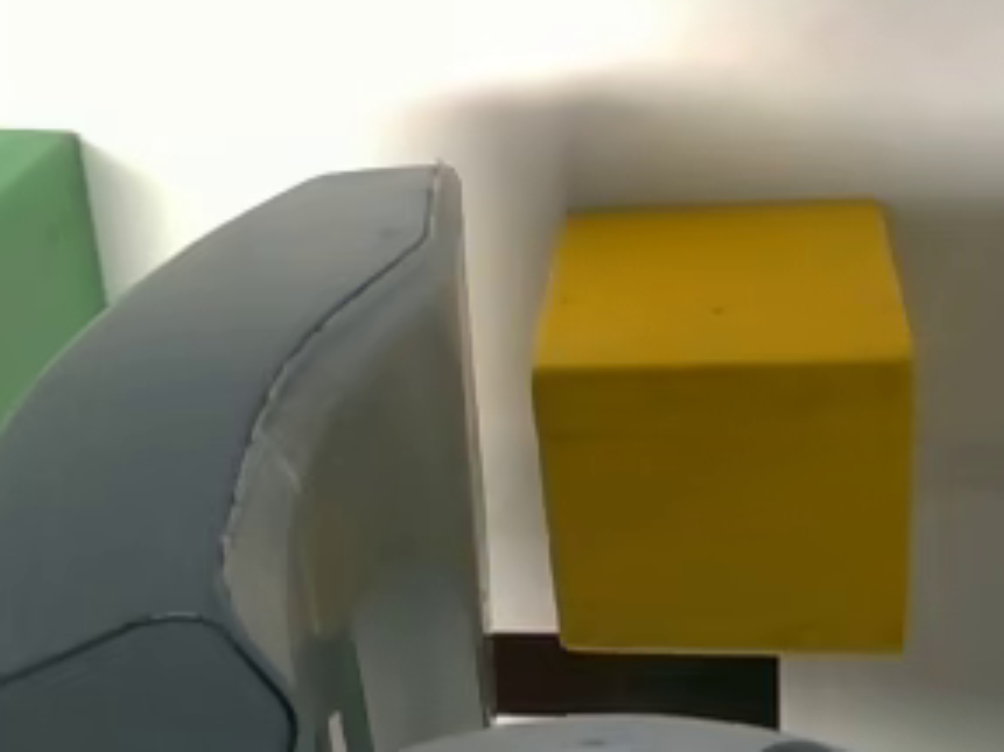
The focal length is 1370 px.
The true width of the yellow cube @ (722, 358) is 39 millimeters.
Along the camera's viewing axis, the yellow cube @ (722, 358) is 142 millimeters out.
